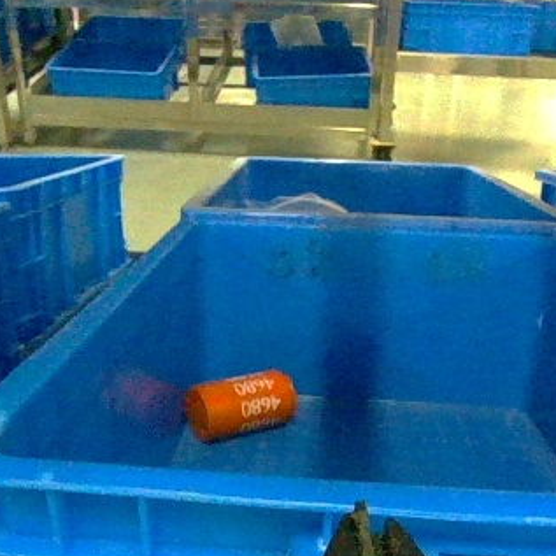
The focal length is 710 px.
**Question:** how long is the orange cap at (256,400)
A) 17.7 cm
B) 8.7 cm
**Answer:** B)

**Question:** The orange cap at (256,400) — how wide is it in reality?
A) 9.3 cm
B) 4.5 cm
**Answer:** B)

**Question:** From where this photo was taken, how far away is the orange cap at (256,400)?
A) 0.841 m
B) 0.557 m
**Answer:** B)

